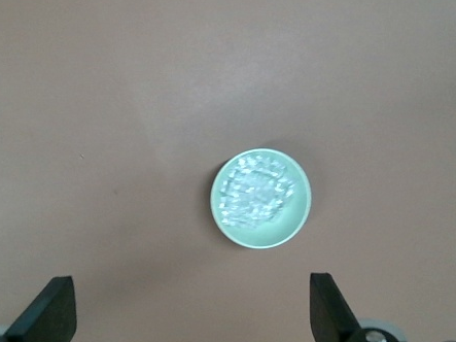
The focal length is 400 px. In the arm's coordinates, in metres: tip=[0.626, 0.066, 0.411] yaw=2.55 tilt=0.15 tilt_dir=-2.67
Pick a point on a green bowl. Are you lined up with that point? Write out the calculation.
Green bowl: at (269, 235)
Where the gripper would land: (188, 181)
Gap right in the picture ≈ 0.110 m
Gap up in the picture ≈ -0.073 m
Picture right, in the arm's axes = (cos(yaw), sin(yaw)) = (cos(2.55), sin(2.55)) = (-0.830, 0.558)
Picture up, in the arm's axes = (-sin(yaw), cos(yaw)) = (-0.558, -0.830)
Move = gap right × picture right + gap up × picture up = 0.110 × (-0.830, 0.558) + (-0.073) × (-0.558, -0.830) = (-0.051, 0.122) m
Target = tip + move = (0.626, 0.066) + (-0.051, 0.122) = (0.575, 0.188) m
Distance to move = √((-0.051)² + 0.122²) = 0.132 m
Lined up (within 0.02 m)? 0.132 ≥ 0.02, so no
